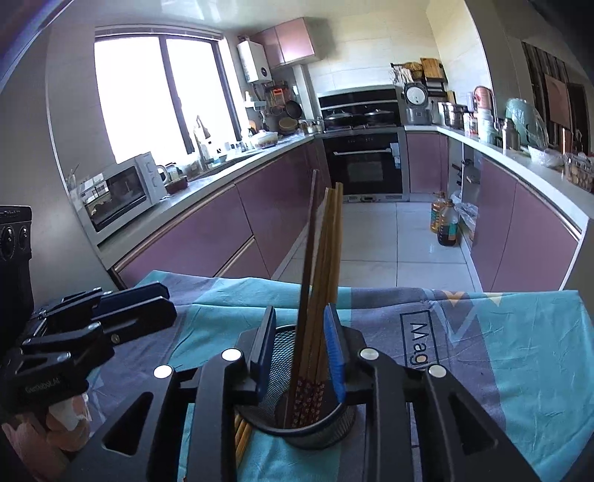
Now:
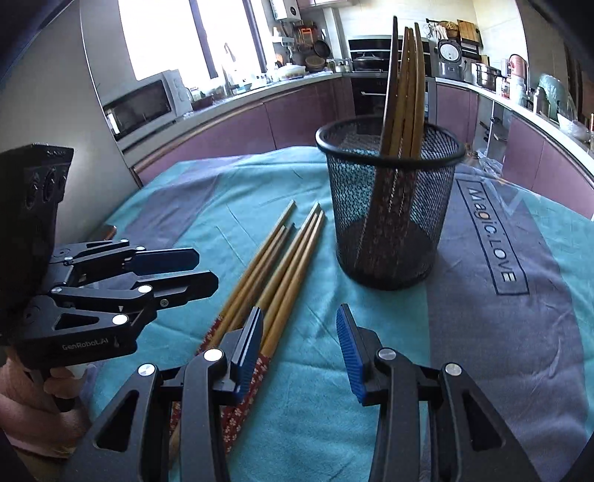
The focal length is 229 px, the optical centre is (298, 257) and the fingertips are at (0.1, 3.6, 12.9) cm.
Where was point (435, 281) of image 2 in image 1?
[350, 443]
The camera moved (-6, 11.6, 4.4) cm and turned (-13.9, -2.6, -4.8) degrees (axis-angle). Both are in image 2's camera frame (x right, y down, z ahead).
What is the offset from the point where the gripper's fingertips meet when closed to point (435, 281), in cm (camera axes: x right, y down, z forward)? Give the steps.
Match in image 1: (350, 443)
Lens distortion: too large to triangulate
Depth by eye ≈ 14.9 cm
Right of the camera ≈ 10.3 cm
Down from the camera ≈ 1.8 cm
Offset = (right, down, depth) - fingertips = (10.3, 1.8, 14.9) - (0.1, 3.6, 12.9) = (10.2, -1.8, 2.0) cm
If I closed now, would that point be between the fingertips? no
